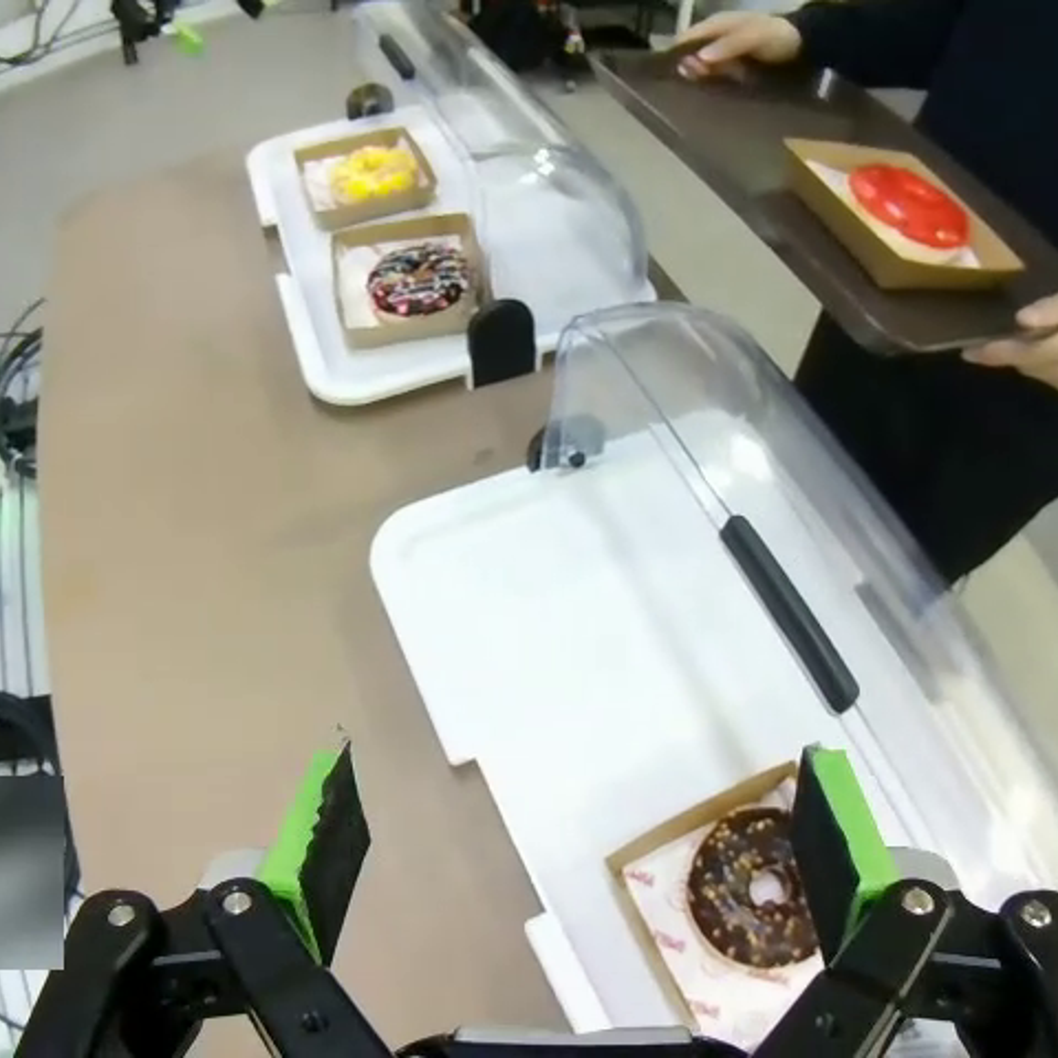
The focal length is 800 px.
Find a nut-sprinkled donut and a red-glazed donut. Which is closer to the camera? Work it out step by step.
Nut-sprinkled donut: at (419, 281), depth ≈ 63.8 cm
Red-glazed donut: at (904, 199), depth ≈ 43.7 cm
Depths: 43.7 < 63.8
Closer to the camera: red-glazed donut
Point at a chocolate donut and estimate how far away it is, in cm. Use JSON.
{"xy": [768, 935], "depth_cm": 39.3}
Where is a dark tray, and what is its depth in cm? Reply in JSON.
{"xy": [728, 126], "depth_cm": 52.7}
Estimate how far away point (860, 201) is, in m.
0.442
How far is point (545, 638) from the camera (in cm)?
51.3
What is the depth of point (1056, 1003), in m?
0.066
